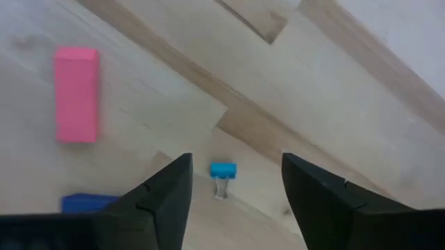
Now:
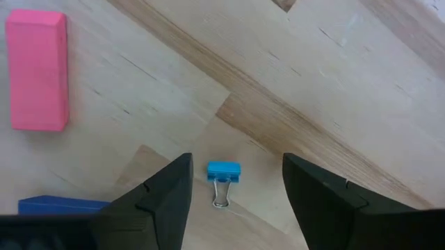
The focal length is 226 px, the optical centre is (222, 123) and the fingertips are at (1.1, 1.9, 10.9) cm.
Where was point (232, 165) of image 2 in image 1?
[230, 165]
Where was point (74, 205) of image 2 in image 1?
[105, 200]
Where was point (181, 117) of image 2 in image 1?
[189, 128]
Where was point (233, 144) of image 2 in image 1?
[231, 148]
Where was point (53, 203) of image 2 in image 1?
[88, 199]
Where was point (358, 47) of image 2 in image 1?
[328, 72]
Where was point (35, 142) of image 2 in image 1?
[73, 151]
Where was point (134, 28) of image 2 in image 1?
[150, 58]
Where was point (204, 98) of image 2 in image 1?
[207, 112]
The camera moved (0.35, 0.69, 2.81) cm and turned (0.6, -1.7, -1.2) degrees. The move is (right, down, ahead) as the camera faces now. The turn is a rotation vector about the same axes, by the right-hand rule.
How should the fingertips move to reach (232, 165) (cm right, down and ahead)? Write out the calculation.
Match in image 1: (230, 165)
Lens distortion: small
With the camera's turn undone = (230, 165) rotated by (-0.6, 1.7, 1.2) degrees = (236, 168)
Shift in x = 236 - 232 = 4 px, too small to triangulate
Depth by eye ~ 10.8 cm
Right of the camera = (x - centre x) * depth / focal length = (232 - 222) * 10.8 / 226 = 0.5 cm
Down from the camera = (y - centre y) * depth / focal length = (165 - 123) * 10.8 / 226 = 2.0 cm
From the fingertips = (right, down, depth) - fingertips = (0.5, 2.0, 10.8) - (1.1, 1.9, 10.9) = (-0.6, 0.1, -0.1) cm
Is that point where the fingertips would close? yes
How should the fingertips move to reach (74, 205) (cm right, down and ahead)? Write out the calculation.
Match in image 1: (105, 200)
Lens distortion: small
With the camera's turn undone = (105, 200) rotated by (-0.6, 1.7, 1.2) degrees = (111, 199)
Shift in x = 111 - 74 = 37 px
Pixels from centre = 111 - 222 = -111 px
Depth = (focal length * move right - pixels from centre * move ahead) / shift = (226 * 0.35 - (-111) * 2.81) / 37 = (79.1 - (-311.91)) / 37 = 391.01 / 37 = 10.6 cm
Right of the camera = (x - centre x) * depth / focal length = (74 - 222) * 10.6 / 226 = -6.9 cm
Down from the camera = (y - centre y) * depth / focal length = (205 - 123) * 10.6 / 226 = 3.8 cm
From the fingertips = (right, down, depth) - fingertips = (-6.9, 3.8, 10.6) - (1.1, 1.9, 10.9) = (-8.0, 1.9, -0.3) cm
Is that point where the fingertips would close? no
